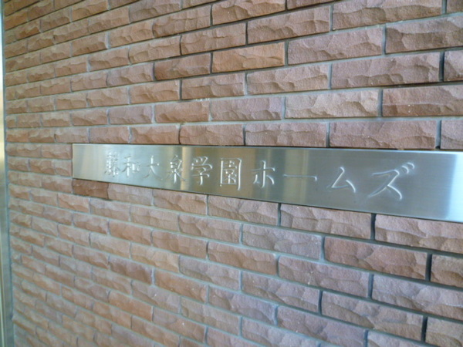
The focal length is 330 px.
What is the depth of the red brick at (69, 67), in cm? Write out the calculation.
Edge pixels: (54, 69), (87, 63)
Physical span ≈ 13.8 cm
Span in the image = sqrt((87 - 54)^2 + (69 - 63)^2) = 34 px
Depth = focal length * physical span / span in the image = 330 * 13.8 / 34 = 133.9 cm
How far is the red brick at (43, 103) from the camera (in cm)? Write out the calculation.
Edge pixels: (27, 105), (54, 102)
Physical span ≈ 12.2 cm
Span in the image = sqrt((54 - 27)^2 + (105 - 102)^2) = 27 px
Depth = focal length * physical span / span in the image = 330 * 12.2 / 27 = 149.1 cm
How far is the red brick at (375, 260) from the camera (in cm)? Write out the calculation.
Edge pixels: (324, 249), (425, 266)
Physical span ≈ 24.4 cm
Span in the image = sqrt((425 - 324)^2 + (266 - 249)^2) = 102 px
Depth = focal length * physical span / span in the image = 330 * 24.4 / 102 = 78.9 cm
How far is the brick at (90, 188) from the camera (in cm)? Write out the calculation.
Edge pixels: (71, 185), (107, 191)
Physical span ≈ 14.9 cm
Span in the image = sqrt((107 - 71)^2 + (191 - 185)^2) = 36 px
Depth = focal length * physical span / span in the image = 330 * 14.9 / 36 = 136.6 cm
